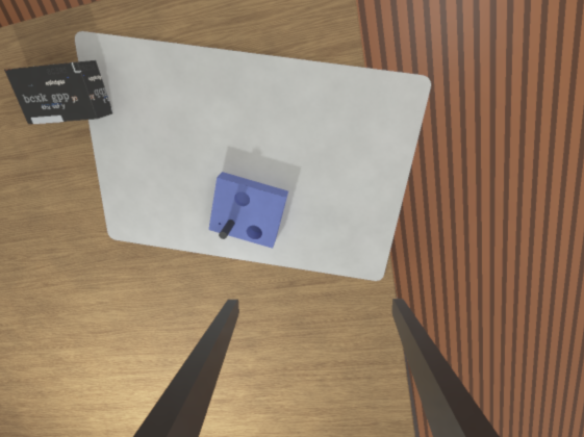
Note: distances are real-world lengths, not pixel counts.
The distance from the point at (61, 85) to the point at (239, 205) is 306 millimeters.
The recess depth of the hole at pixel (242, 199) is 10 millimeters.
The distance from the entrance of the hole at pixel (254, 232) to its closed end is 23 millimeters.
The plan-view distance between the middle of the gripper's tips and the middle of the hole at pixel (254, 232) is 244 millimeters.
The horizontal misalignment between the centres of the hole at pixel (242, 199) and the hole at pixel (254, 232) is 64 millimeters.
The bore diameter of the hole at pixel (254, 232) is 28 millimeters.
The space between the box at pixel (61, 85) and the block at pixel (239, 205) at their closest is 190 millimeters.
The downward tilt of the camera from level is 59°.
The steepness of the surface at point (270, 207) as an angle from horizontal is 0°.
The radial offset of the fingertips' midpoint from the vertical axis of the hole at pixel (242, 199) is 208 millimeters.
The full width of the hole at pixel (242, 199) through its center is 26 millimeters.
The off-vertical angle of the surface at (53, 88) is 90°.
